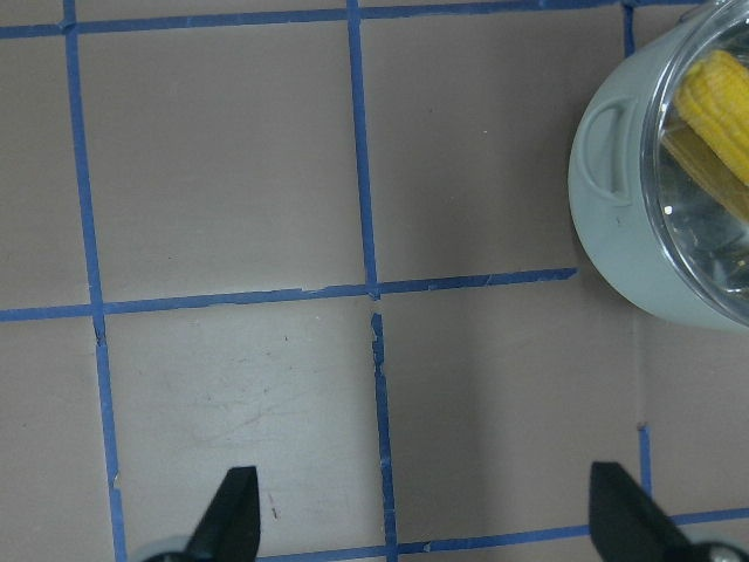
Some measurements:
In the left-right direction, the corn near column 710, row 100 is displaced from the claw by 0.228 meters right.
To bring the jaws onto the corn near column 710, row 100 vertically in the wrist view, the gripper should travel 0.163 meters up.
The camera depth at the corn near column 710, row 100 is 0.393 meters.
